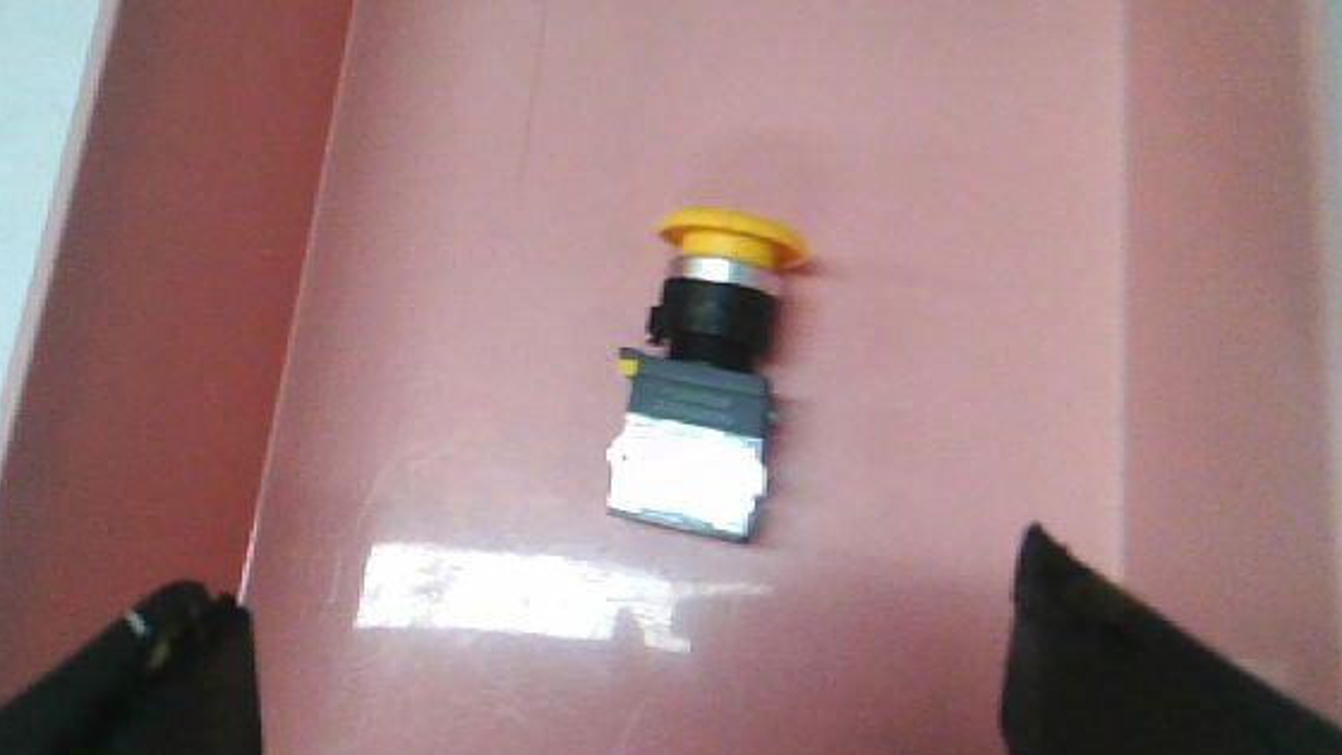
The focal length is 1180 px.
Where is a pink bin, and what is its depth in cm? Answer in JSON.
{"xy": [432, 39], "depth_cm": 34.6}
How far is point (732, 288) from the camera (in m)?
0.285
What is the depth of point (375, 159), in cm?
33.8
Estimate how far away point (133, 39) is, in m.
0.249
